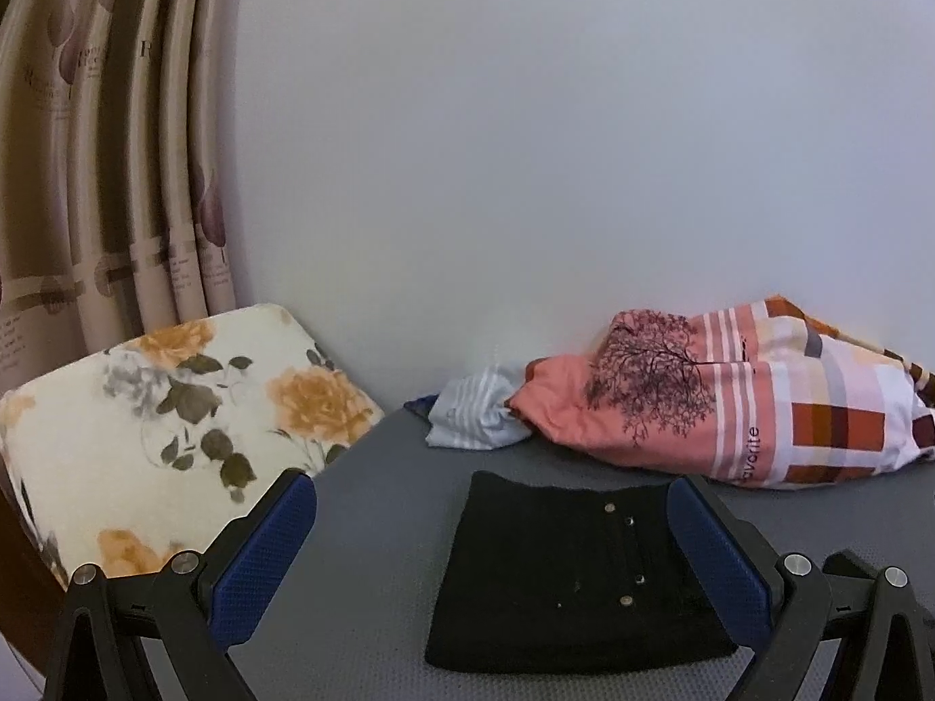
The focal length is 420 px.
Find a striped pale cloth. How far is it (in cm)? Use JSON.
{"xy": [478, 411], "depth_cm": 56.6}
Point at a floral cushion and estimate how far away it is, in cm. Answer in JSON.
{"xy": [156, 421], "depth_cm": 40.3}
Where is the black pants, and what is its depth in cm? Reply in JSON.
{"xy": [576, 577], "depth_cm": 32.3}
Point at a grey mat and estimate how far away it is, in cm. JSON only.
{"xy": [366, 692], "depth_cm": 23.6}
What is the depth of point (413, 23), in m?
0.54
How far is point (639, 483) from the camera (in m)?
0.47
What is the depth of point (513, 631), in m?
0.28
